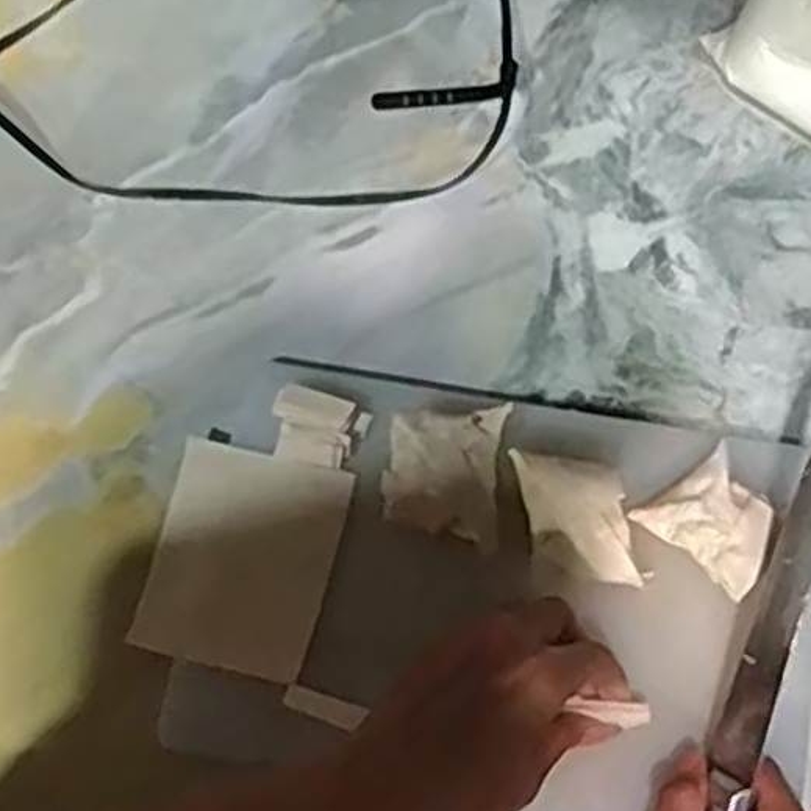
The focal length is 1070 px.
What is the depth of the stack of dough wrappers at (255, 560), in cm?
51.4
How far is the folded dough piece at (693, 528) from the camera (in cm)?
50.5
